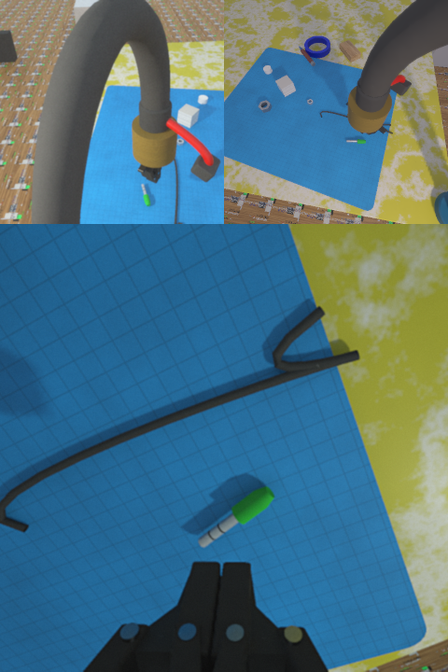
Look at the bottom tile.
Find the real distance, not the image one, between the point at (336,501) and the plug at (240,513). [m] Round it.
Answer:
0.06 m.
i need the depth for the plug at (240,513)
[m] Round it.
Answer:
0.17 m.
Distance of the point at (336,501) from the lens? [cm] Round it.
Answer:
17 cm.
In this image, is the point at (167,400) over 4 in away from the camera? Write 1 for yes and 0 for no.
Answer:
1
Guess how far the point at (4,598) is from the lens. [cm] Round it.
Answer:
22 cm.
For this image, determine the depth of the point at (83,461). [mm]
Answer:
175 mm.
